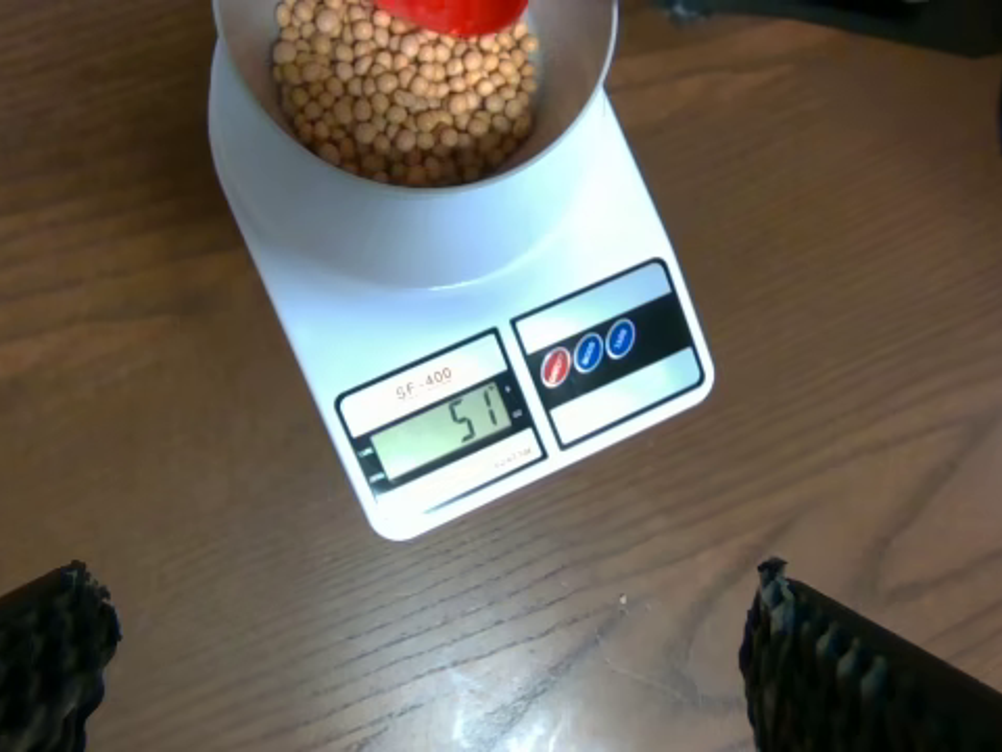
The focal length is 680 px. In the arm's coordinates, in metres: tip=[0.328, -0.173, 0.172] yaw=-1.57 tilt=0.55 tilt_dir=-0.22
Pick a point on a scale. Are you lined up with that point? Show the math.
Scale: pixel (595, 232)
Going straight down, the gripper lands at: (372, 502)
Gap right in the picture ≈ 0.085 m
Gap up in the picture ≈ 0.104 m
Picture right, in the arm's axes = (cos(yaw), sin(yaw)) = (cos(-1.57), sin(-1.57)) = (0.001, -1.000)
Picture up, in the arm's axes = (-sin(yaw), cos(yaw)) = (1.000, 0.001)
Move = gap right * picture right + gap up * picture up = 0.085 * (0.001, -1.000) + 0.104 * (1.000, 0.001) = (0.104, -0.085) m
Target = tip + move = (0.328, -0.173) + (0.104, -0.085) = (0.432, -0.258) m
Length of the move = sqrt(0.104^2 + (-0.085)^2) = 0.134 m
Lined up (within 0.02 m)? 0.134 >= 0.02, so no
